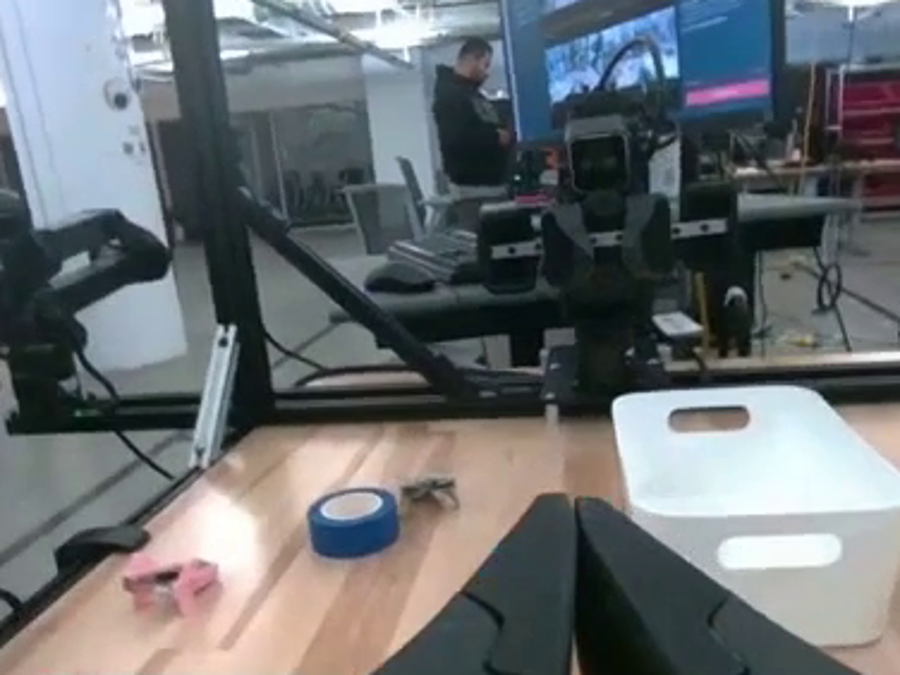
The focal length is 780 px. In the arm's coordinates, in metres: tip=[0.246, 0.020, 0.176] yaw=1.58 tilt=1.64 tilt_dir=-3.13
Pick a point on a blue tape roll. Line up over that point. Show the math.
Blue tape roll: pixel (350, 518)
Spot straight below the gripper: below the image
Gap right in the image ≈ -0.127 m
Gap up in the image ≈ 0.379 m
Image right, in the arm's axes = (cos(yaw), sin(yaw)) = (cos(1.58), sin(1.58)) = (-0.009, 1.000)
Image up, in the arm's axes = (-sin(yaw), cos(yaw)) = (-1.000, -0.009)
Move = gap right * image right + gap up * image up = -0.127 * (-0.009, 1.000) + 0.379 * (-1.000, -0.009) = (-0.378, -0.130) m
New position = tip + move = (0.246, 0.020) + (-0.378, -0.130) = (-0.132, -0.110) m
Distance to move = sqrt((-0.378)^2 + (-0.130)^2) = 0.400 m
Lined up to begin with (within 0.02 m)? 0.400 >= 0.02, so no
